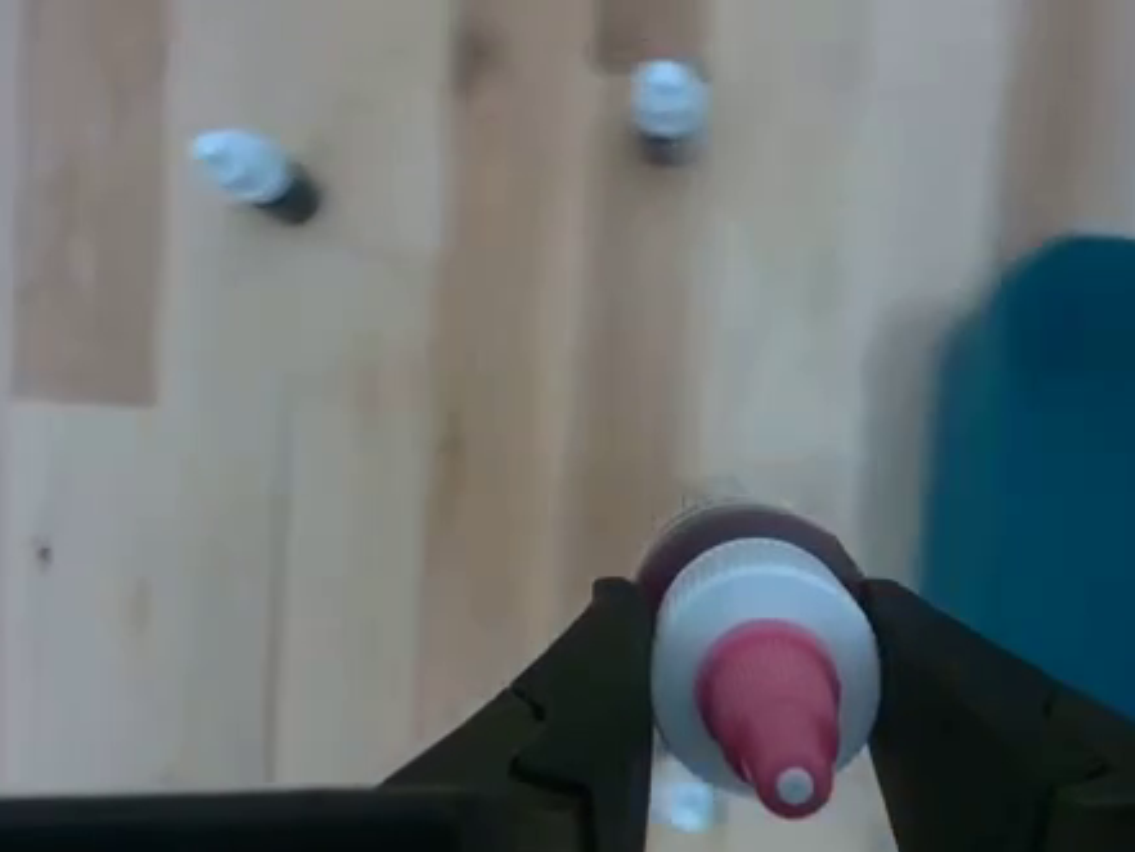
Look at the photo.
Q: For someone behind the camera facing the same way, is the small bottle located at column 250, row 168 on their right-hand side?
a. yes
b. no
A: b
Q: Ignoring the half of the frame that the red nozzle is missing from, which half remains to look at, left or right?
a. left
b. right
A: b
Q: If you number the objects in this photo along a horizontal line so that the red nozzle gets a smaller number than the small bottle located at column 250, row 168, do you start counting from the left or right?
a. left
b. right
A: b
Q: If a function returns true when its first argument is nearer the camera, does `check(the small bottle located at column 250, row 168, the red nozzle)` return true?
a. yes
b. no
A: b
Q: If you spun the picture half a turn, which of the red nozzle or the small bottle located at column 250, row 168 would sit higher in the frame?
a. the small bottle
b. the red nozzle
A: b
